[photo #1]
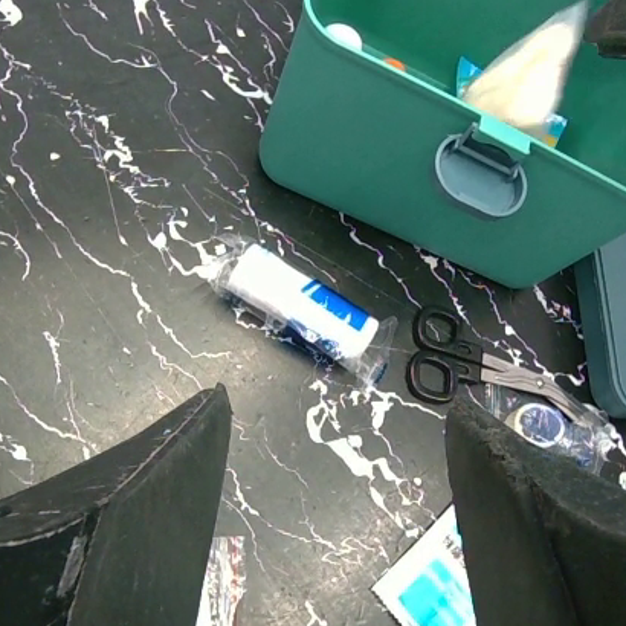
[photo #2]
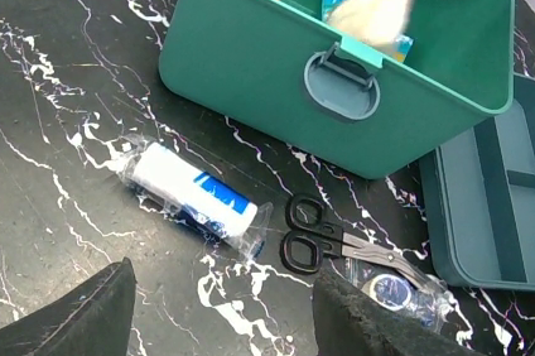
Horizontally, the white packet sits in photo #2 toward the right.
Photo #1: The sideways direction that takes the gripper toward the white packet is right.
